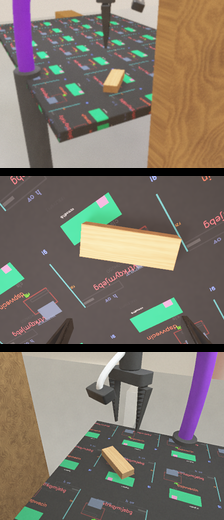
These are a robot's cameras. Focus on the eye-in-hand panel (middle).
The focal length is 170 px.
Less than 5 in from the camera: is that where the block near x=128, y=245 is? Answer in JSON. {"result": false}
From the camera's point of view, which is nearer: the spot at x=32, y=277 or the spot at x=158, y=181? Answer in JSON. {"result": "spot at x=158, y=181"}
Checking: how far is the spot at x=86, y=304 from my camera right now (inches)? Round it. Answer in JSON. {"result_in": 11}
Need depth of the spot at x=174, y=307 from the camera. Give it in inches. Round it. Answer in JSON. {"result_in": 10}
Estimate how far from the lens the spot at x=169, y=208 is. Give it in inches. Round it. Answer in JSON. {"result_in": 8}
